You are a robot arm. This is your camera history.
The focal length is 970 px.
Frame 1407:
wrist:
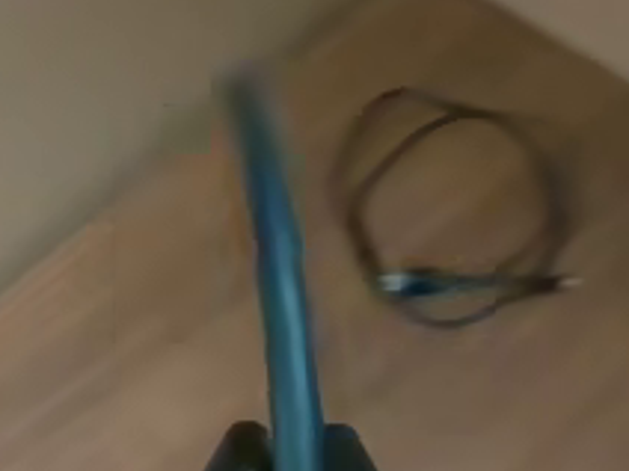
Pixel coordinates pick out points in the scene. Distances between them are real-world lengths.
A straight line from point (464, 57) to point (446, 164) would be nine centimetres long.
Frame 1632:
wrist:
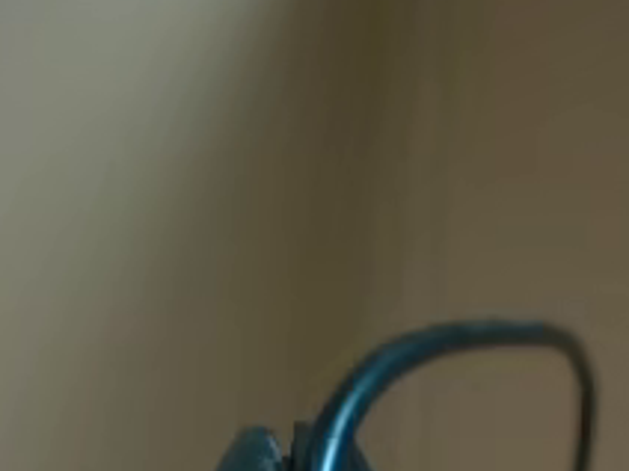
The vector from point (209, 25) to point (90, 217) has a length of sixteen centimetres.
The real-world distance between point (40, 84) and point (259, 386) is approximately thirty centimetres.
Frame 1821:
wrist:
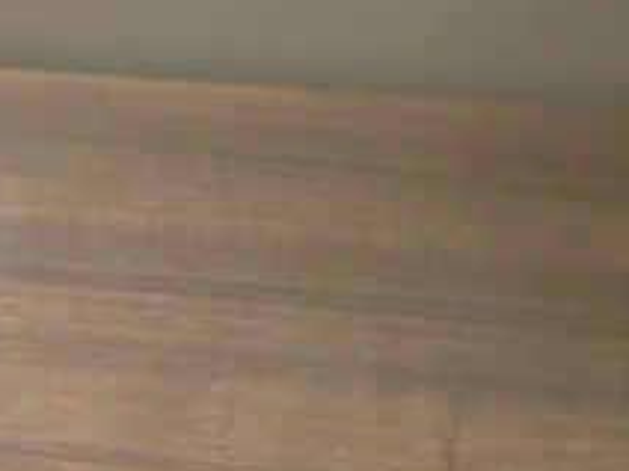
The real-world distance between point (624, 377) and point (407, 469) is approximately eleven centimetres.
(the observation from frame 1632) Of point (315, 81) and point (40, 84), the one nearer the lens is point (40, 84).
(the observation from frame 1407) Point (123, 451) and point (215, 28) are twenty-nine centimetres apart.
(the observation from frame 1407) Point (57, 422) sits sixty-two centimetres from the camera.
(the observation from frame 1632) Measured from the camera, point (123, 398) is seventy-one centimetres away.
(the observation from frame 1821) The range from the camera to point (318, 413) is thirty-seven centimetres.
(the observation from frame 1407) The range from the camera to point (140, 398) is sixty-one centimetres.
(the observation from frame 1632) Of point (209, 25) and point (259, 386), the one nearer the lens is point (209, 25).
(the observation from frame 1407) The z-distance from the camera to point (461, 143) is sixty-four centimetres.
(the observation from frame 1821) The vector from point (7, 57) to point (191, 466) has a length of thirty-eight centimetres.
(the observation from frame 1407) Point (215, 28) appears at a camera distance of sixty-seven centimetres.
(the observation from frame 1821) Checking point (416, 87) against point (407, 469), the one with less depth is point (407, 469).
